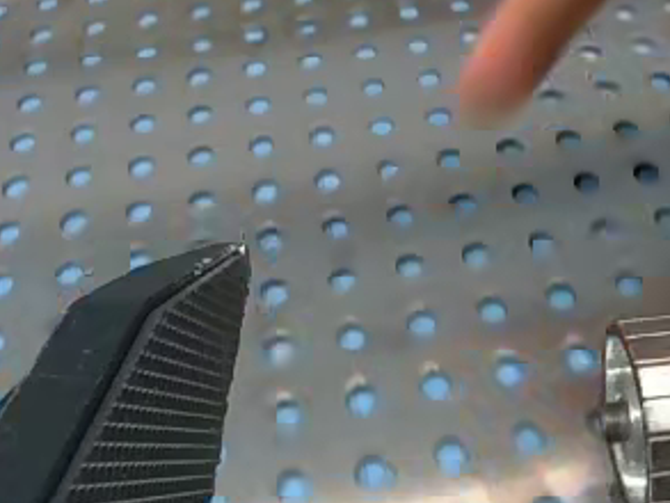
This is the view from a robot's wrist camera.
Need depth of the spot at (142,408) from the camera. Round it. 8 cm
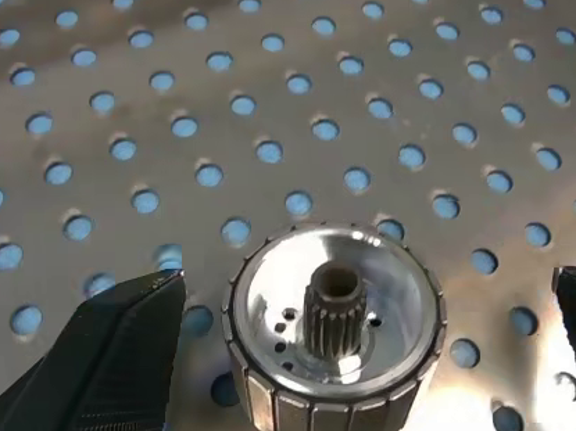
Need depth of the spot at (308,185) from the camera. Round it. 13 cm
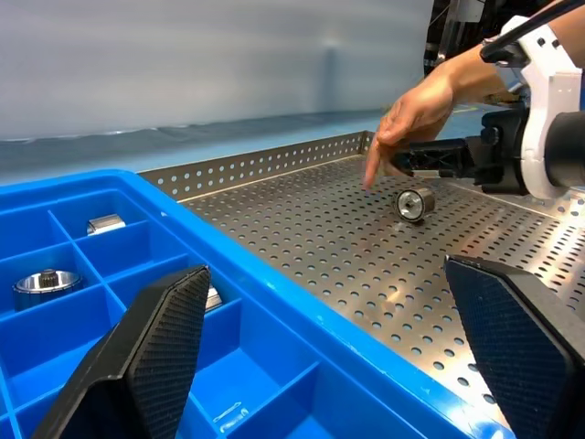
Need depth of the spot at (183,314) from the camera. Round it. 9 cm
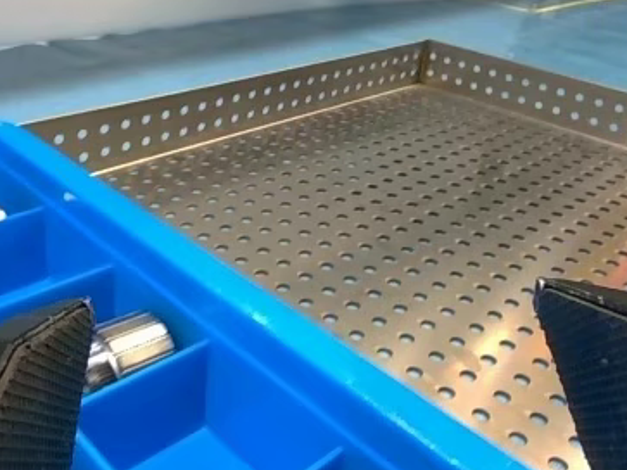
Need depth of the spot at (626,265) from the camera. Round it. 37 cm
